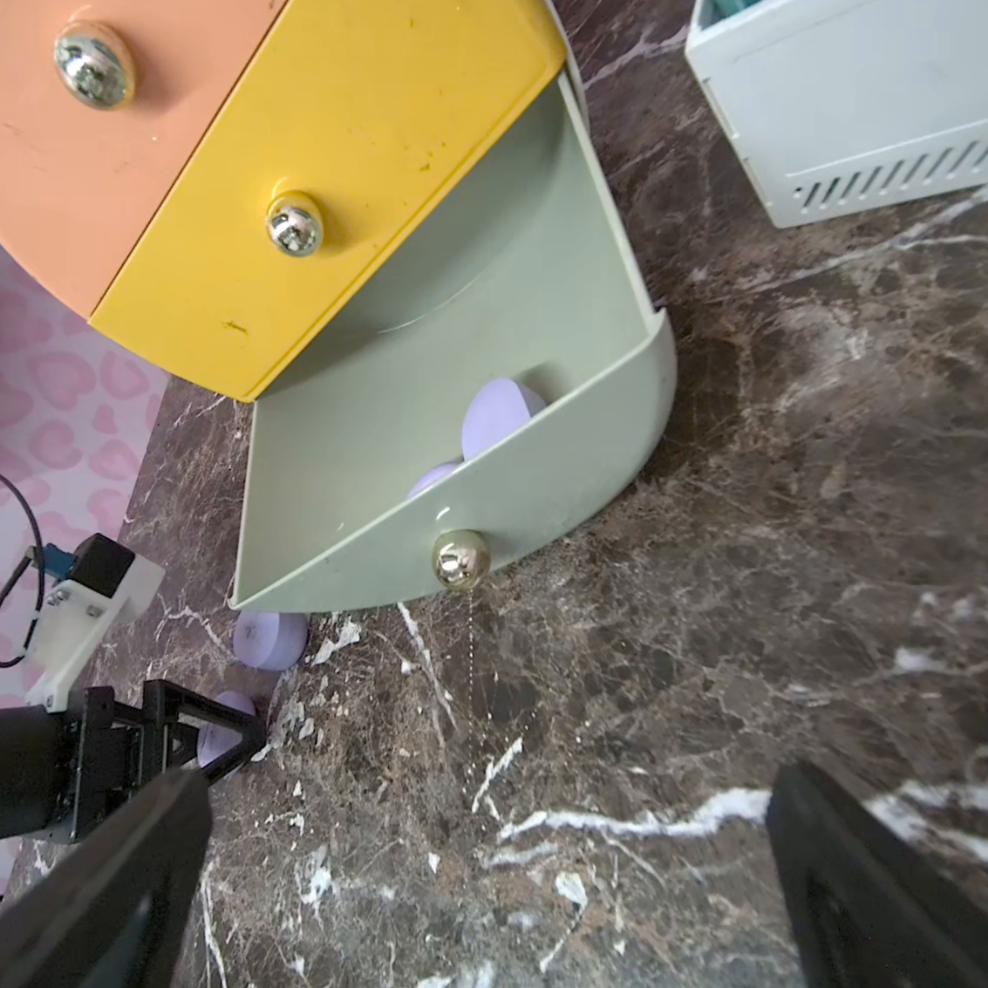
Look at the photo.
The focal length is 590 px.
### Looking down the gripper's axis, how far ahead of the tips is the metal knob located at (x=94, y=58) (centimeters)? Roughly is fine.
Approximately 15 centimeters.

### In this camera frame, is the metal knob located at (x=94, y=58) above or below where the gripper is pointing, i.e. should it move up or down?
Up.

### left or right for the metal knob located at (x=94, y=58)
Left.

